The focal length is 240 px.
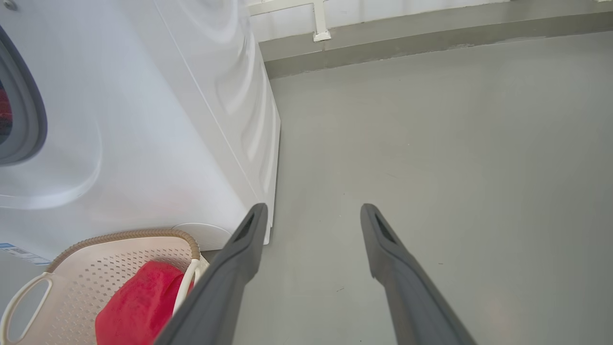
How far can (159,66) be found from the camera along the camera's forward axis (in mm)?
194

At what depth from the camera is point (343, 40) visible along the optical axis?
3.005ft

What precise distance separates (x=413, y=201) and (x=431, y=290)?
0.44m

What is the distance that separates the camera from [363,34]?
3.051 ft

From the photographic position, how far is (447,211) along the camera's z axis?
17.24 inches

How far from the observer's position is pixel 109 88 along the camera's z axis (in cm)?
20.3

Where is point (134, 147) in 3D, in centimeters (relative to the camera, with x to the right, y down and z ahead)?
(-18.3, -2.9, 25.4)

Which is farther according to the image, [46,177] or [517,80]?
[517,80]

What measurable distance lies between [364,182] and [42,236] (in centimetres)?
61.7

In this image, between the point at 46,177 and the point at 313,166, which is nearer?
the point at 46,177

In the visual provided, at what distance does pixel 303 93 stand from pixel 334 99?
0.12 meters

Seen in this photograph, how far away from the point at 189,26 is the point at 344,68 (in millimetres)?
760

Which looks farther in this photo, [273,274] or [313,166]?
[313,166]

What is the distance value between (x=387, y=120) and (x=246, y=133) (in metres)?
0.43

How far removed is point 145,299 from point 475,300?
1.598 ft

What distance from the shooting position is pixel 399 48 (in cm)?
88.0

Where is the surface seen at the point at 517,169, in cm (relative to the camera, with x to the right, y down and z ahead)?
(43.5, -0.9, 46.5)

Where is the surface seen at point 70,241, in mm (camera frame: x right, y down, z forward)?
(-423, 122, 414)

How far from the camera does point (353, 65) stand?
90.5 cm

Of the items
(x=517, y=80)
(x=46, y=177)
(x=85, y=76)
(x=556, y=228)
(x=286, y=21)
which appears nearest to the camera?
(x=85, y=76)

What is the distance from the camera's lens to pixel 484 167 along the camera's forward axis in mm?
485

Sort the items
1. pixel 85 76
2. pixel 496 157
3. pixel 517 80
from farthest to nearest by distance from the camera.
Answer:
pixel 517 80
pixel 496 157
pixel 85 76

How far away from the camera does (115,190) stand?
308 mm
